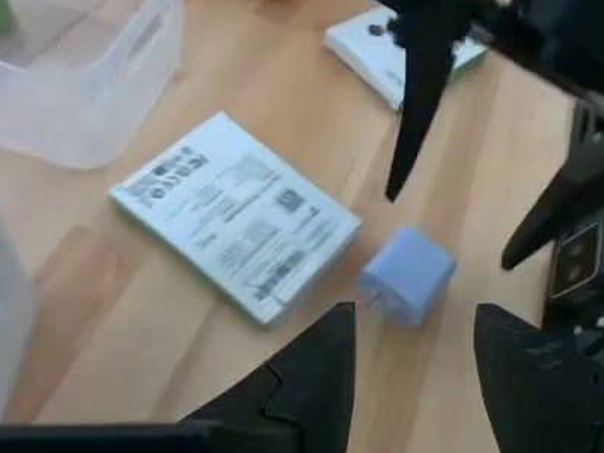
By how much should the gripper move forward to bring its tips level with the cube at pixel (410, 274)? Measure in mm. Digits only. 152
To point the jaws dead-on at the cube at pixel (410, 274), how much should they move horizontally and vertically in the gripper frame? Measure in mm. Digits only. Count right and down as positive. [10, 56]
